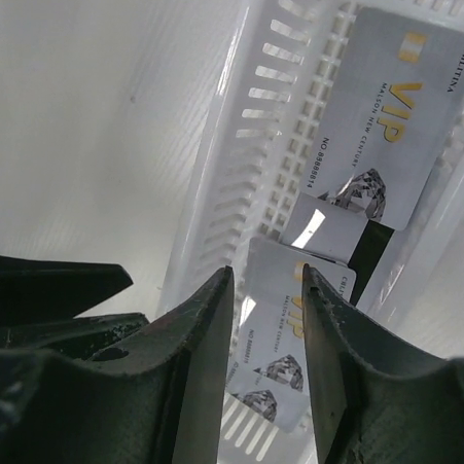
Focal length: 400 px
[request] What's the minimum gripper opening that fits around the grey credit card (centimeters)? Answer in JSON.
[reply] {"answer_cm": 5.4}
